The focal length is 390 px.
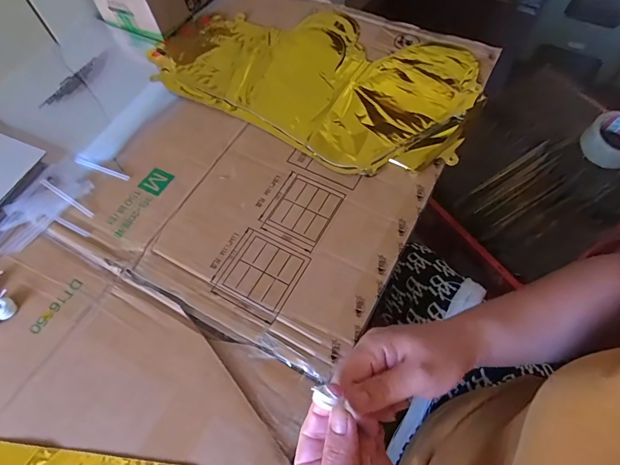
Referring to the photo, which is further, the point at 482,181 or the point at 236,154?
the point at 482,181

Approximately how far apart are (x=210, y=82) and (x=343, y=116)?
198mm

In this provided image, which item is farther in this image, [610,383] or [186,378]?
[186,378]

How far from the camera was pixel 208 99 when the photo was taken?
53.5cm

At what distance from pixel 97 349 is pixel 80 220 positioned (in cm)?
16.3

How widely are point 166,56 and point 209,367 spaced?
18.64 inches

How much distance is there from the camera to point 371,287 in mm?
400

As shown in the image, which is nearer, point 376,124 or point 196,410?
point 196,410

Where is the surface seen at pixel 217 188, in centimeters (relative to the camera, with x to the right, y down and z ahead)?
(-10.9, -5.1, 46.3)

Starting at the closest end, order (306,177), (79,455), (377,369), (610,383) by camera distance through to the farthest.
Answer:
(610,383), (377,369), (79,455), (306,177)

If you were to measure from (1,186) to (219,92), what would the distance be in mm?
289

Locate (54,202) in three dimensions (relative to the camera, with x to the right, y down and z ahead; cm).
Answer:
(-30.1, -3.5, 46.3)

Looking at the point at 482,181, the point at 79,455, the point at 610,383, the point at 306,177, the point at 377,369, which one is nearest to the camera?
the point at 610,383

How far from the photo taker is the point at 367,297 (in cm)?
39.5

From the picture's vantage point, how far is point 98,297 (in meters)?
0.403

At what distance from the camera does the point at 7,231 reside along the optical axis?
1.477 ft

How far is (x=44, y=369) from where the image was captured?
368mm

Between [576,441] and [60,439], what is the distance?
1.300 ft

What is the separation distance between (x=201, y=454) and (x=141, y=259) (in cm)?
20.7

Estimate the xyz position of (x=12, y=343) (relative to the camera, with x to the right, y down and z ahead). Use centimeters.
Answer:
(-29.5, 11.1, 38.5)

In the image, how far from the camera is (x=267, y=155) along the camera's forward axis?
1.602 ft

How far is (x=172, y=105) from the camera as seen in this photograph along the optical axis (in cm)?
53.6

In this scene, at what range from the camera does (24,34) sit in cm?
58.5
